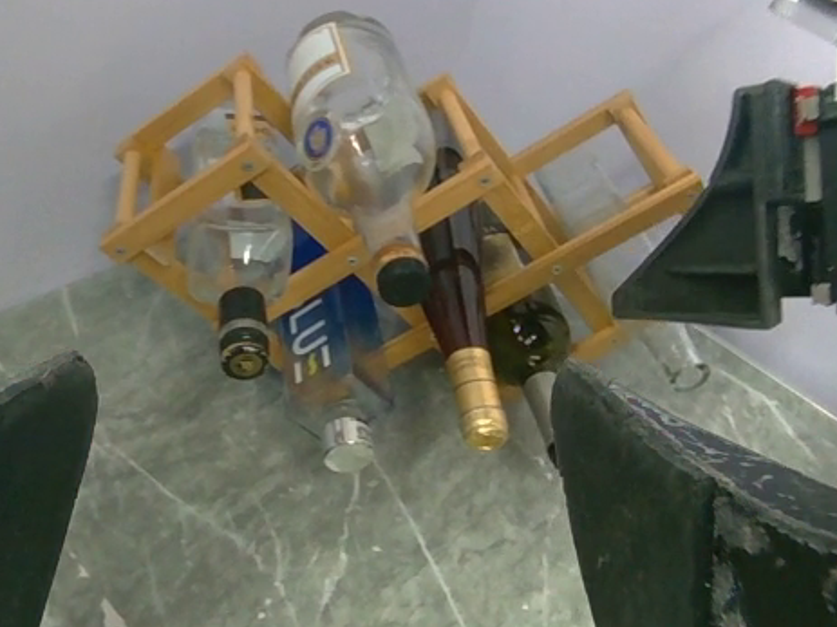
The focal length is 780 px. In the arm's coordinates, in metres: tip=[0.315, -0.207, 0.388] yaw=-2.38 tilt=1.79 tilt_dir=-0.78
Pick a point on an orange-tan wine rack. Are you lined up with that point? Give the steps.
Orange-tan wine rack: at (490, 181)
Spot straight below the gripper: below the picture
Gap right in the picture ≈ 0.116 m
Gap up in the picture ≈ 0.333 m
Picture right, in the arm's axes = (cos(yaw), sin(yaw)) = (cos(-2.38), sin(-2.38)) = (-0.724, -0.690)
Picture up, in the arm's axes = (-sin(yaw), cos(yaw)) = (0.690, -0.724)
Move = gap right × picture right + gap up × picture up = 0.116 × (-0.724, -0.690) + 0.333 × (0.690, -0.724) = (0.146, -0.321) m
New position = tip + move = (0.315, -0.207) + (0.146, -0.321) = (0.461, -0.528) m
Length of the move = √(0.146² + (-0.321)²) = 0.353 m
Lined up (within 0.02 m)? 0.353 ≥ 0.02, so no
